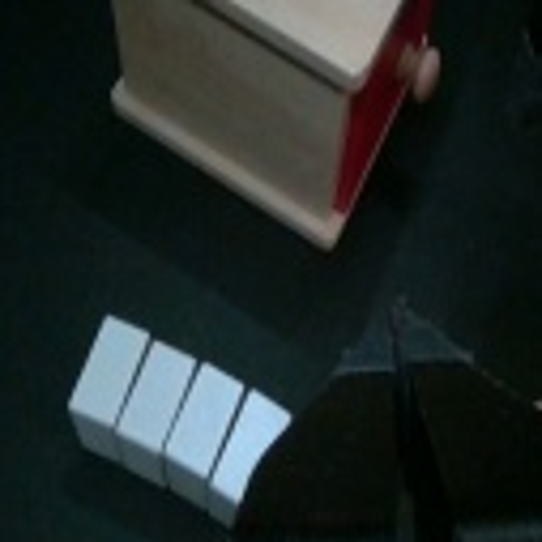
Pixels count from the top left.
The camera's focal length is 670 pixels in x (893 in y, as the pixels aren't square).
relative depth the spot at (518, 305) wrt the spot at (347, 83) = 85 millimeters
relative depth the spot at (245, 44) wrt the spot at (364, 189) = -84 millimeters
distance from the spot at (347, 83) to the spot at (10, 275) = 196 millimeters
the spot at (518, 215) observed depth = 402 millimeters
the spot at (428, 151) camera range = 418 millimeters
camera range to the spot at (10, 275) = 370 millimeters
